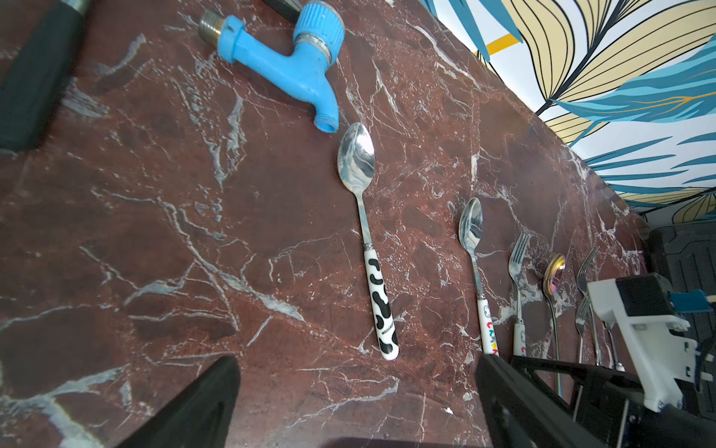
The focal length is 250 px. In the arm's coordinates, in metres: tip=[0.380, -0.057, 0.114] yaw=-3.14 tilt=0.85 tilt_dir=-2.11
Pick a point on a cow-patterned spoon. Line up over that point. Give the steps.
Cow-patterned spoon: at (369, 252)
Where the gripper would land: (287, 329)
Gap right in the picture ≈ 0.062 m
Gap up in the picture ≈ 0.053 m
Picture right, in the arm's axes = (cos(yaw), sin(yaw)) = (cos(-3.14), sin(-3.14)) = (-1.000, -0.002)
Picture up, in the arm's axes = (-sin(yaw), cos(yaw)) = (0.002, -1.000)
Move = gap right · picture right + gap up · picture up = 0.062 · (-1.000, -0.002) + 0.053 · (0.002, -1.000) = (-0.062, -0.053) m
New position = tip + move = (0.380, -0.057) + (-0.062, -0.053) = (0.318, -0.110) m
Length of the move = √((-0.062)² + (-0.053)²) = 0.082 m
Lined up before moving (within 0.02 m)? 0.082 ≥ 0.02, so no
